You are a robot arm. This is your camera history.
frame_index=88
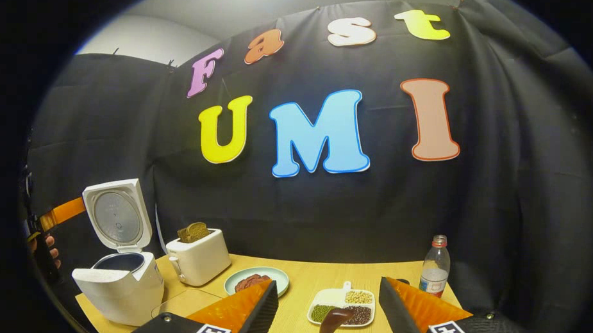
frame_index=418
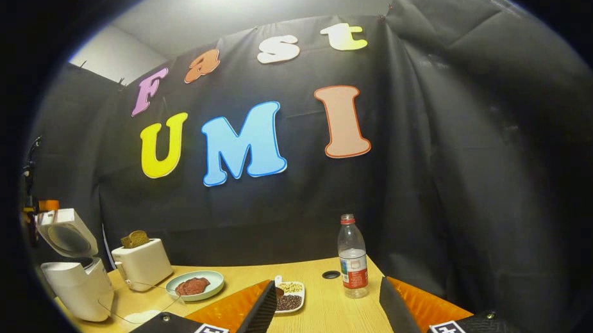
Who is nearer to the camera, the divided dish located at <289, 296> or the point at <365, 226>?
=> divided dish located at <289, 296>
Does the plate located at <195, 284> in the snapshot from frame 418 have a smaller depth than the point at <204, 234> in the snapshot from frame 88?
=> yes
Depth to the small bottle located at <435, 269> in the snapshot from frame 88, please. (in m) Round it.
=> 0.28
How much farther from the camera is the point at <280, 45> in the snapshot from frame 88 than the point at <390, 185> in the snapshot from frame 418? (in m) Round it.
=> 0.14
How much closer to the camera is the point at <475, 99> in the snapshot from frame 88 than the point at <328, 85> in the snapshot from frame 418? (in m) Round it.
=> 0.27
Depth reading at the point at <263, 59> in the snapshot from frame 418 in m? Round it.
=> 0.79
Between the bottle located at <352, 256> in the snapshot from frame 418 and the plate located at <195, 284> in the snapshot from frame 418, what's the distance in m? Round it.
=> 0.48
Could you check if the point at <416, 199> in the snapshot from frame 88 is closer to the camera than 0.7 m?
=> yes
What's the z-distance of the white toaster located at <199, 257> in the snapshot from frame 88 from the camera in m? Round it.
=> 0.55
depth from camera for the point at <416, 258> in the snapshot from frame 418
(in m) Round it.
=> 0.55
